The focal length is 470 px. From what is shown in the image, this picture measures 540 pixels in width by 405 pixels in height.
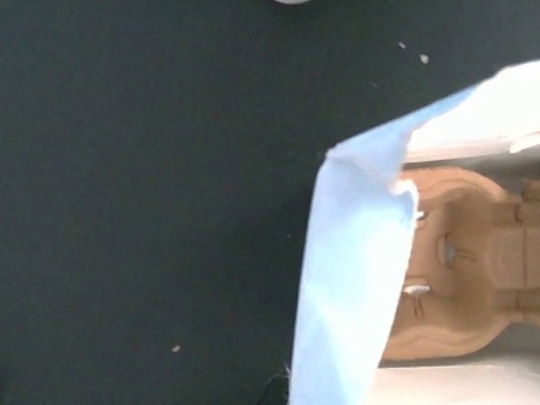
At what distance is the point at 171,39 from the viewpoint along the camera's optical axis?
0.356 meters

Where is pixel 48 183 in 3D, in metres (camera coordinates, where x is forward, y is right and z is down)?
(0.371, -0.168, -0.014)

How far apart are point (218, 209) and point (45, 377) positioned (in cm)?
18.8

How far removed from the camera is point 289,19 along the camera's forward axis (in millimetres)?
337

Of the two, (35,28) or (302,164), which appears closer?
(302,164)

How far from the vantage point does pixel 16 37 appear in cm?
38.7

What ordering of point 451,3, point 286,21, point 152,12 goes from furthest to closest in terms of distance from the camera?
point 152,12, point 286,21, point 451,3

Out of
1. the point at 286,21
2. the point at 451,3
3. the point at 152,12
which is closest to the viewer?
the point at 451,3

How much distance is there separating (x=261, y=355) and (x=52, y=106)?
0.806ft

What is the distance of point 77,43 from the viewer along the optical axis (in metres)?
0.374

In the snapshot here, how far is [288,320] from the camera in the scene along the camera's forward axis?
1.049 feet

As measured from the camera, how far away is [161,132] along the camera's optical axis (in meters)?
0.352

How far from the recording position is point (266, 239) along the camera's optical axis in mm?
328

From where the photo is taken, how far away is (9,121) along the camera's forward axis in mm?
383

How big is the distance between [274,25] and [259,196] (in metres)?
0.120

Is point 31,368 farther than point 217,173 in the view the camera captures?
Yes

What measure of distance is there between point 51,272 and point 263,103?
0.672ft

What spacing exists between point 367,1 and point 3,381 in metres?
0.390

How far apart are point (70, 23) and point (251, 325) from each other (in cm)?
26.6

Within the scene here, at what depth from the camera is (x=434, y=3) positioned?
1.031 feet

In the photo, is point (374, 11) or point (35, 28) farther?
point (35, 28)

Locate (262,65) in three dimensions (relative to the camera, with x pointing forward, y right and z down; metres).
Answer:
(0.339, -0.005, -0.095)

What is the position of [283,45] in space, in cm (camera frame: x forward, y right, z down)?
(33.6, 1.0, -10.9)
